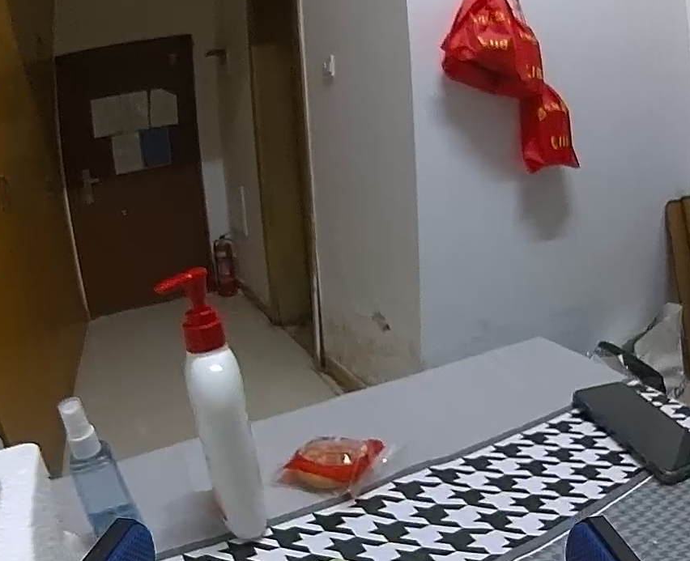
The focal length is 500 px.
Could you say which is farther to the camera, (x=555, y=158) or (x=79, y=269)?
(x=79, y=269)

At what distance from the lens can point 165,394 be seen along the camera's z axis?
2231 millimetres

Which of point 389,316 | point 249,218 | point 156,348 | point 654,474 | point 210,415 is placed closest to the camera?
point 210,415

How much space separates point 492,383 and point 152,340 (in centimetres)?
278.6

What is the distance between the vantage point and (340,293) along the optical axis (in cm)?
202.5

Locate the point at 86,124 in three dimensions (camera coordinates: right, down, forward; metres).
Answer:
(-1.896, -1.241, 3.238)

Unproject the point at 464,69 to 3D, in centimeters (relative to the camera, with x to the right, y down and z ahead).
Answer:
(32.5, -60.9, 129.4)

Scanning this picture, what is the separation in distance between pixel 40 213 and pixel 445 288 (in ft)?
7.139

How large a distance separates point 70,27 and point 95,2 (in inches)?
10.42

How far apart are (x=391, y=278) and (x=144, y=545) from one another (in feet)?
5.043

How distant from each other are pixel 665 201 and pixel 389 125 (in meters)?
1.367

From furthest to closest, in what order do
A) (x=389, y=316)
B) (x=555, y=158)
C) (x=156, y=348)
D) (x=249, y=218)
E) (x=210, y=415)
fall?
(x=249, y=218) → (x=156, y=348) → (x=389, y=316) → (x=555, y=158) → (x=210, y=415)

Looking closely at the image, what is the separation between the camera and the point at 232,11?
9.376 ft

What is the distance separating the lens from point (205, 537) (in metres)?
0.336

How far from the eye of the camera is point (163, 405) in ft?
6.944

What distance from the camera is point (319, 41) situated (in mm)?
1815

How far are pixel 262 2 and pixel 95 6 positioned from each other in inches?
64.49

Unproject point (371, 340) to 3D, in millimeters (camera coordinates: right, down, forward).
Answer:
(98, 222, 1837)

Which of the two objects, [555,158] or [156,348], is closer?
[555,158]

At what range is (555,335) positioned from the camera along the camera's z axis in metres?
1.749

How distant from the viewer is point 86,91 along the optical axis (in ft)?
10.438

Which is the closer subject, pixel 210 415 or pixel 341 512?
pixel 210 415

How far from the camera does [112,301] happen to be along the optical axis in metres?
3.579
